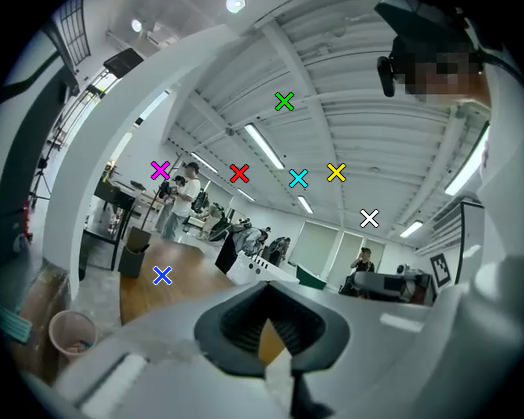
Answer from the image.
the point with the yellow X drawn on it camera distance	2.16 meters
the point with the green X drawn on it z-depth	1.55 meters
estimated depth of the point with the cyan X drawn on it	3.24 meters
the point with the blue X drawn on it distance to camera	0.43 meters
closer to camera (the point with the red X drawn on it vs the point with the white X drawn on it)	the point with the white X drawn on it
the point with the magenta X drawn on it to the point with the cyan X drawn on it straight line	4.78 meters
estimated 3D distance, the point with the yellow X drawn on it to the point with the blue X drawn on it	2.69 meters
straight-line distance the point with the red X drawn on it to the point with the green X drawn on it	3.14 meters
